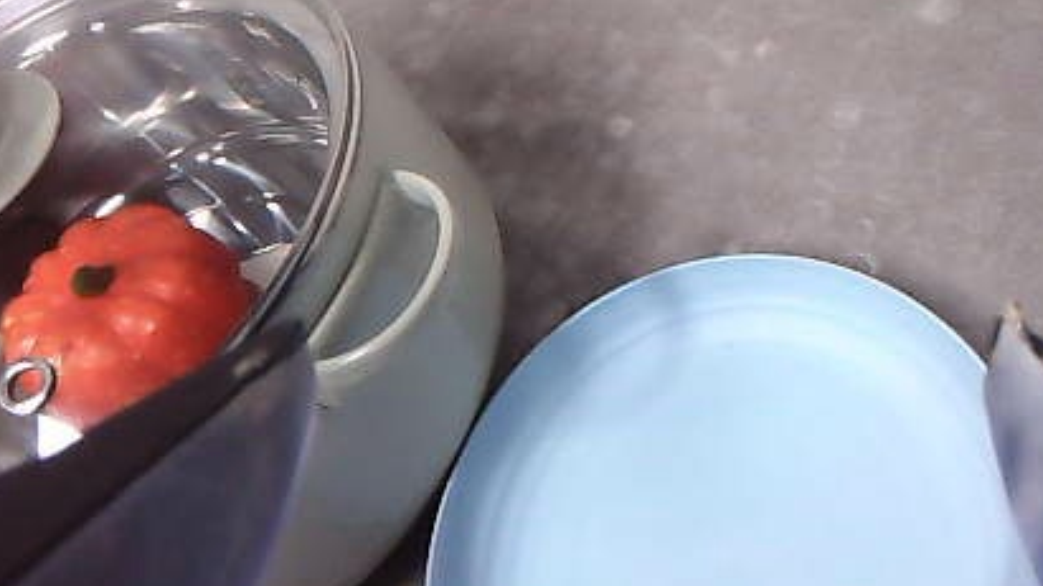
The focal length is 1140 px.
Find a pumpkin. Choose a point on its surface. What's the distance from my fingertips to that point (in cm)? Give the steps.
Where the fingertips would meet: at (651, 349), depth ≈ 13.4 cm
Pumpkin: at (138, 295), depth ≈ 38.7 cm
Ahead = object depth − fingertip depth = 38.7 − 13.4 = 25.3 cm
Right of the fingertips ≈ -17.3 cm
Down from the fingertips ≈ 3.0 cm
Straight-line distance = √(ahead² + right² + down²) = √(25.3² + (-17.3)² + 3.0²) = 30.8 cm
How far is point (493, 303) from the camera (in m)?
0.416
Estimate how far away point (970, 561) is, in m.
0.346
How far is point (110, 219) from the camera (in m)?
0.414
